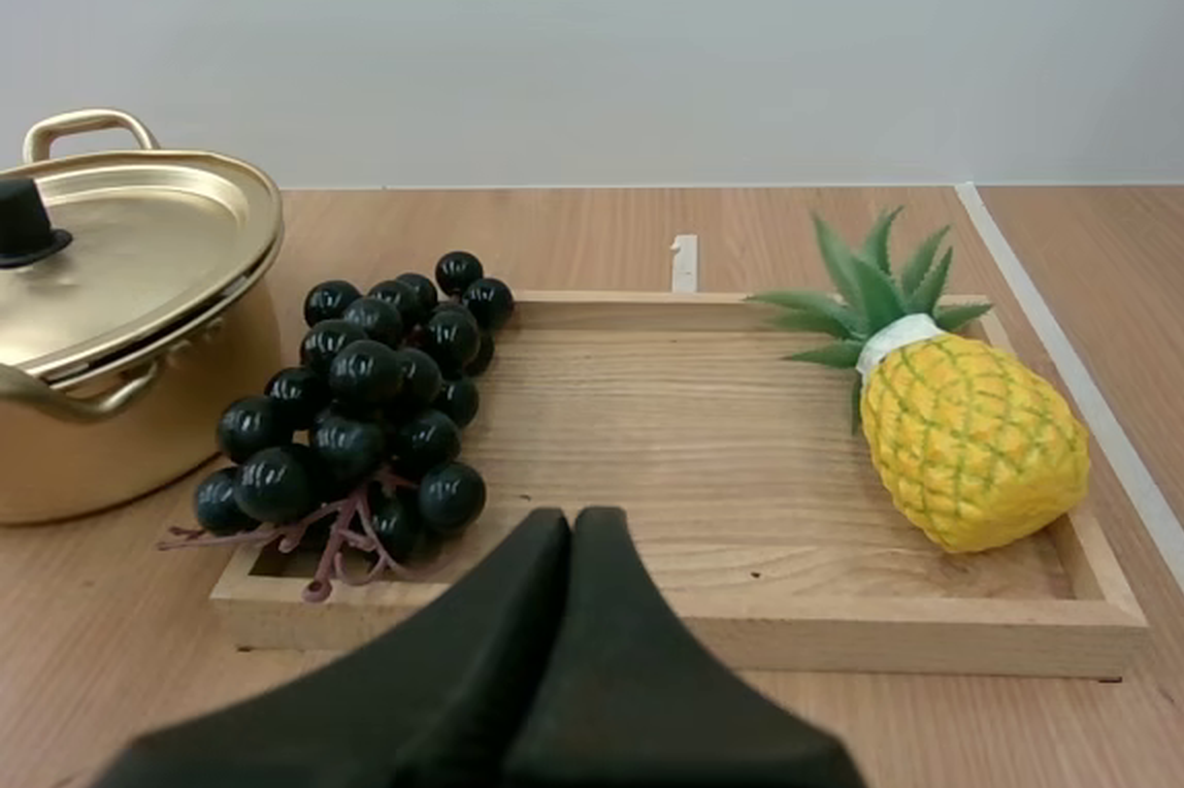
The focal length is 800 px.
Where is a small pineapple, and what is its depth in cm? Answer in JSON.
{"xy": [978, 448], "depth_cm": 22.0}
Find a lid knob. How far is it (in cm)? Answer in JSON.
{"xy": [29, 238], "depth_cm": 27.7}
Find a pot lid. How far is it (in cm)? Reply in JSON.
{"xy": [153, 232], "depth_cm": 30.2}
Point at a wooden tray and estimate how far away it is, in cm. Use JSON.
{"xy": [652, 403], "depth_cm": 31.3}
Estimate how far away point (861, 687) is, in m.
0.225
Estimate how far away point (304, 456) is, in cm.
22.4
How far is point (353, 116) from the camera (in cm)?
46.6
